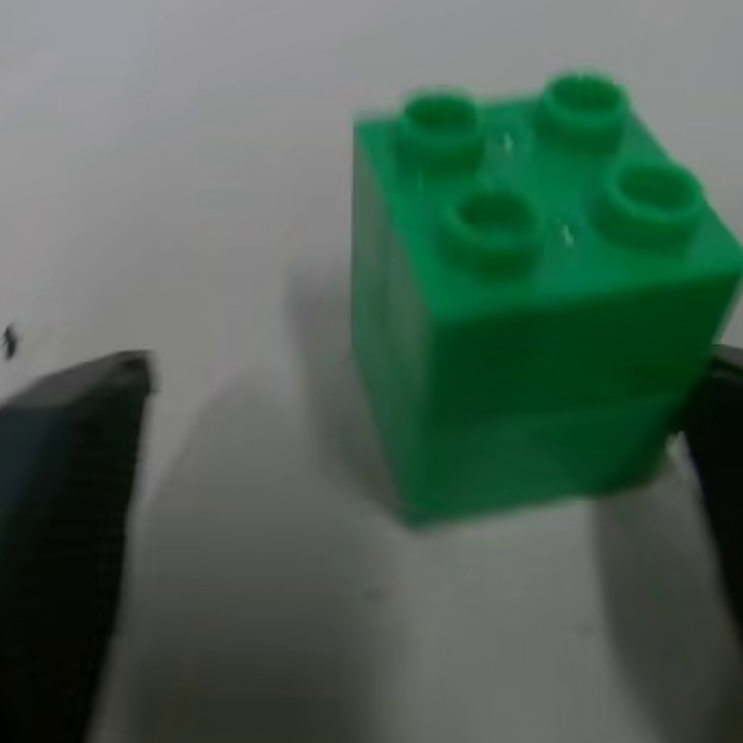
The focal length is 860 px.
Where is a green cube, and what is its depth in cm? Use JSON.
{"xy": [542, 295], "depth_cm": 7.7}
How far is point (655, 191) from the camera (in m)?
0.084
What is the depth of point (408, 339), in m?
0.087
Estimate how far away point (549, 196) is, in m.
0.085
